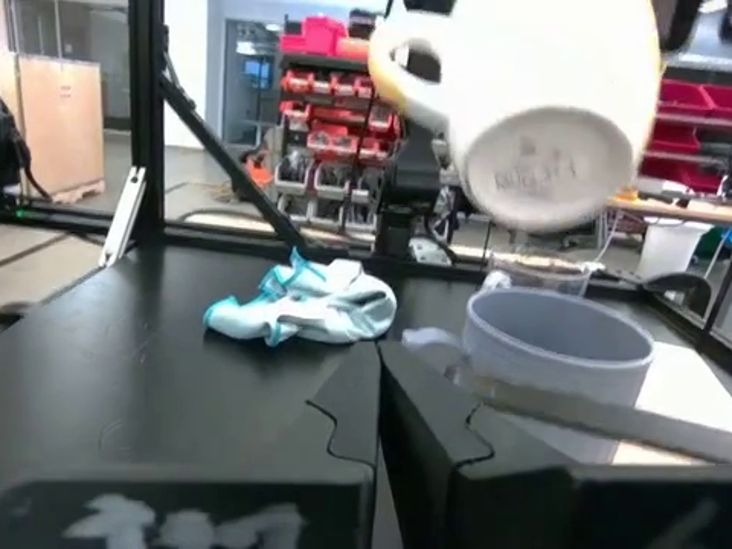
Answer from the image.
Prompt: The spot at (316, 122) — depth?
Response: about 2.23 m

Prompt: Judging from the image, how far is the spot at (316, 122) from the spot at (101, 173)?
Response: about 2.28 m

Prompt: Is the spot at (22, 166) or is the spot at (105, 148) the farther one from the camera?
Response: the spot at (105, 148)

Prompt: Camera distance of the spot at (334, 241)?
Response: about 0.73 m

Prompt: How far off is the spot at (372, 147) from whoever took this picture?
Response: about 2.19 m

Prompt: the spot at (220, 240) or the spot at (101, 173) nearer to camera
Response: the spot at (220, 240)

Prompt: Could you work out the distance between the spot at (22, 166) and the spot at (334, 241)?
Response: about 0.47 m

